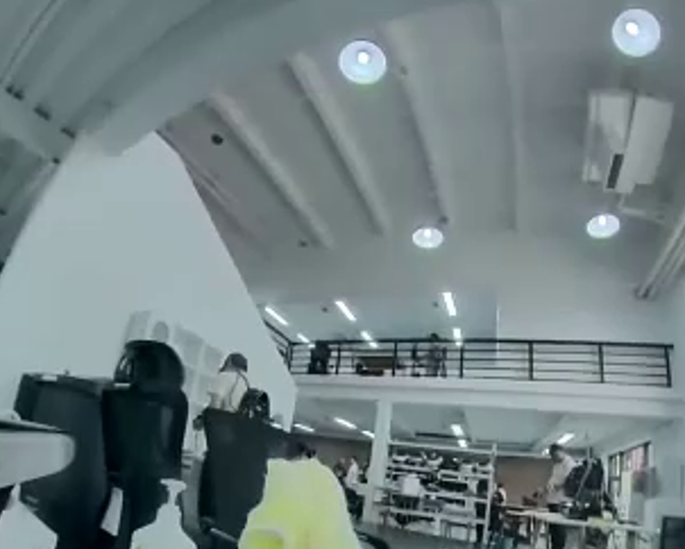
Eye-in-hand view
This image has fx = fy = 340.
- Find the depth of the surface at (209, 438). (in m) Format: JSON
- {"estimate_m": 0.86}
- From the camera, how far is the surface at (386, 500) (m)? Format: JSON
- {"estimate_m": 4.82}
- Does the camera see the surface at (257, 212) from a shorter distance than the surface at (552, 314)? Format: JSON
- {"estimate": false}
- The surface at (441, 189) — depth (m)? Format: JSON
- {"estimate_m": 6.19}
